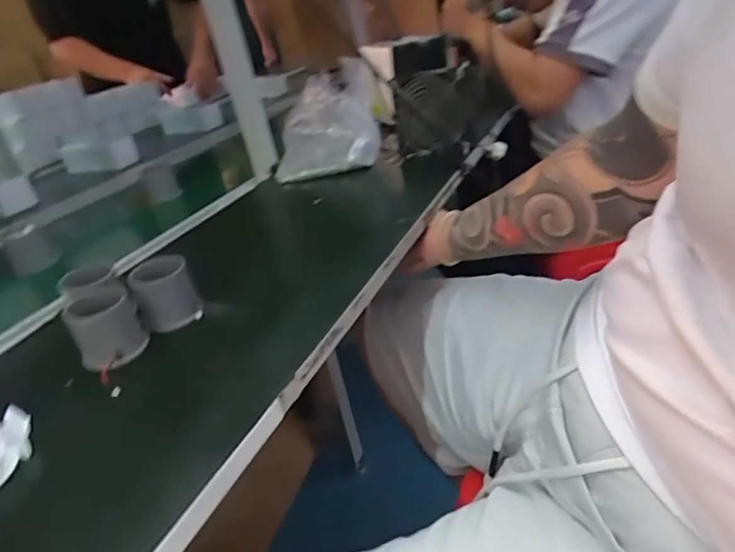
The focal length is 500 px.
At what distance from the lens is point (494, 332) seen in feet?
1.795

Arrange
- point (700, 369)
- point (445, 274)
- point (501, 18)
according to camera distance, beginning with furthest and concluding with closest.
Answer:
point (501, 18)
point (445, 274)
point (700, 369)

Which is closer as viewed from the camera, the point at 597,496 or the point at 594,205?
the point at 597,496

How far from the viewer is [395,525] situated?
94.1 cm

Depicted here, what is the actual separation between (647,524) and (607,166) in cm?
25.8

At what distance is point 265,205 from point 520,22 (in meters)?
0.782

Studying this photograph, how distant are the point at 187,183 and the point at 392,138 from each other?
0.537m

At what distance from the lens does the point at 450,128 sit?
33.60 inches

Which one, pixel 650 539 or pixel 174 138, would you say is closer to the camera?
pixel 650 539

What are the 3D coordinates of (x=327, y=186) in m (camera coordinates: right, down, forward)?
(-0.061, -0.137, 0.769)

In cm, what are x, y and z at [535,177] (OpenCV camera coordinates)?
(15.8, -9.3, 47.4)

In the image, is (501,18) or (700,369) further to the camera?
(501,18)

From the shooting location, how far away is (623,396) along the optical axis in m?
0.333

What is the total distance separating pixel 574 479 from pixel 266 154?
1.134m

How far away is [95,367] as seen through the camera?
0.452 metres

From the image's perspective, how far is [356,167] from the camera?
78.2 cm

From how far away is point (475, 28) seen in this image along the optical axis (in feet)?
3.407

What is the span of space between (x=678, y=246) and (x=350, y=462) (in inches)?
35.62

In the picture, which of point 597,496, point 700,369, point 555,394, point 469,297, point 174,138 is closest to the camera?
point 700,369

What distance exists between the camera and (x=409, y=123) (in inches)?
32.64

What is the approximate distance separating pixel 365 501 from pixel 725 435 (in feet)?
2.664

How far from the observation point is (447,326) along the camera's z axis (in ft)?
1.939

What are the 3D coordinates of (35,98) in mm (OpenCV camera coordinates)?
(-816, -435, 1234)
